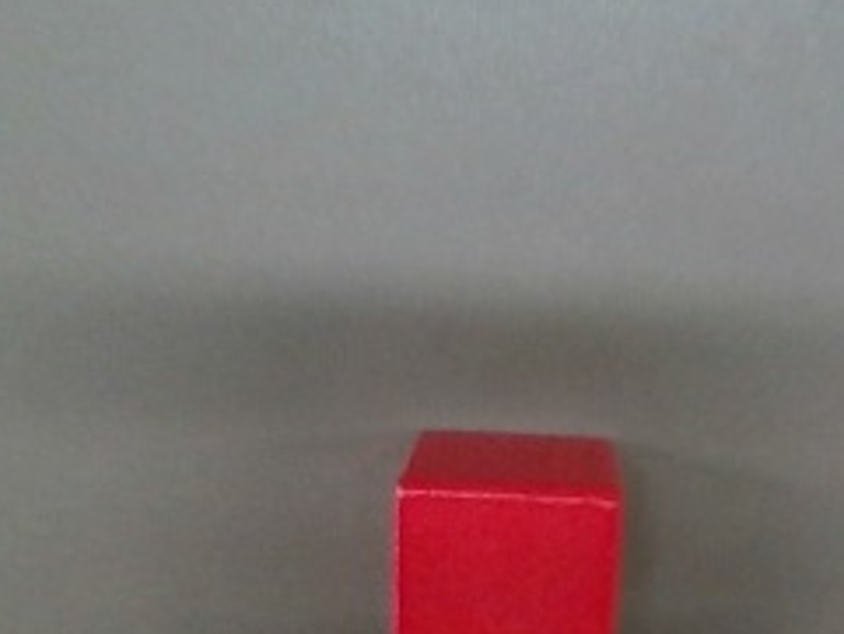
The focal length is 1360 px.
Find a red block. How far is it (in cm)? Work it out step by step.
Position in the image: (502, 569)
Edges: (390, 565), (621, 565)
Apparent size = 621 − 390 = 231 px
Actual size ≈ 5.0 cm
Distance = focal length × actual size / apparent size = 1360 × 5.0 / 231 = 29.4 cm
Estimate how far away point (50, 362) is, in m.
0.325
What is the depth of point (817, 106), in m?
0.314
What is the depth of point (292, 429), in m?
0.331
